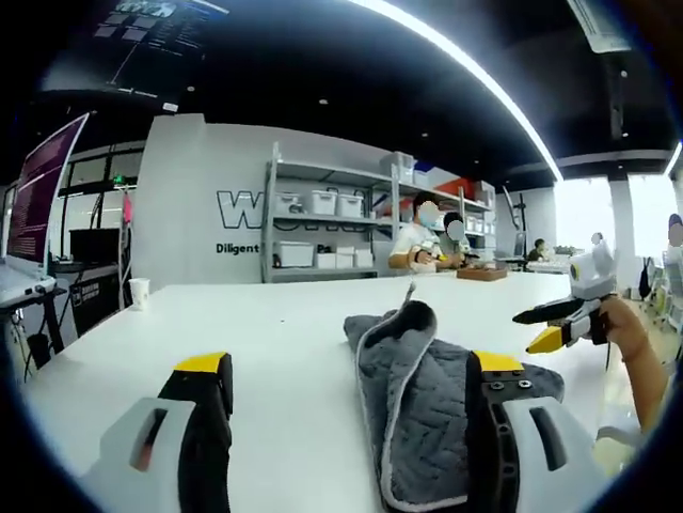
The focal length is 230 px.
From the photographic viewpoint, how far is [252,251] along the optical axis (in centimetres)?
255.4

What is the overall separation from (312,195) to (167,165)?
1846mm

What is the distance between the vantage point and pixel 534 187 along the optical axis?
4.578 metres

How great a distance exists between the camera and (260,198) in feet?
8.474

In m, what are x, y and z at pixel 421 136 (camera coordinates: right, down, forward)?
(1.176, -1.873, 3.050)

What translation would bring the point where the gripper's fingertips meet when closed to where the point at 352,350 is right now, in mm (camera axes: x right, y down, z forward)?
(14, 106, 230)

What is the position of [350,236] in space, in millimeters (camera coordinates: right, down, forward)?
(65, -271, 3174)

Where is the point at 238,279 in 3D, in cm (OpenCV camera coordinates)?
(-128.3, 27.9, 247.9)

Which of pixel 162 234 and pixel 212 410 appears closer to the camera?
pixel 212 410

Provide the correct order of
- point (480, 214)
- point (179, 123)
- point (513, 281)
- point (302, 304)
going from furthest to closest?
point (480, 214), point (179, 123), point (513, 281), point (302, 304)

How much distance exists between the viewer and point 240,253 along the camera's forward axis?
2485 mm

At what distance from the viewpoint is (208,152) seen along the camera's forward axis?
219.2cm

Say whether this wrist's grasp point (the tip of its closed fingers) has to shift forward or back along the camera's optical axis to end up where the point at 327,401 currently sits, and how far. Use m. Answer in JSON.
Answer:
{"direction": "forward", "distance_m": 0.091}

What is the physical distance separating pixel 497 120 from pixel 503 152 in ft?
3.837

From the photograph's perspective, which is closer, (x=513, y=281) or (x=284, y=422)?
(x=284, y=422)

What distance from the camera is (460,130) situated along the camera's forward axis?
2.781 meters

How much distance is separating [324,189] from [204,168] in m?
1.627

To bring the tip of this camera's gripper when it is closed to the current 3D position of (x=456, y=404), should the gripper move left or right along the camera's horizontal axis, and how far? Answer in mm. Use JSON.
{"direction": "right", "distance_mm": 96}

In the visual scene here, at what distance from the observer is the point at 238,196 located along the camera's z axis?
8.022 feet

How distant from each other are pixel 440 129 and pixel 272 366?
142.57 inches

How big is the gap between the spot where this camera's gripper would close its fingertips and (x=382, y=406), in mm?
115

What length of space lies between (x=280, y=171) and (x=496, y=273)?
7.554 ft

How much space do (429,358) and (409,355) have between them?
0.027m

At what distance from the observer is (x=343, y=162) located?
122.38 inches

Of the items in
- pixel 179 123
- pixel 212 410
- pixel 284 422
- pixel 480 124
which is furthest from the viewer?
pixel 480 124

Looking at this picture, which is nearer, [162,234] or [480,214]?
[162,234]

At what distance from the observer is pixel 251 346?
347 mm
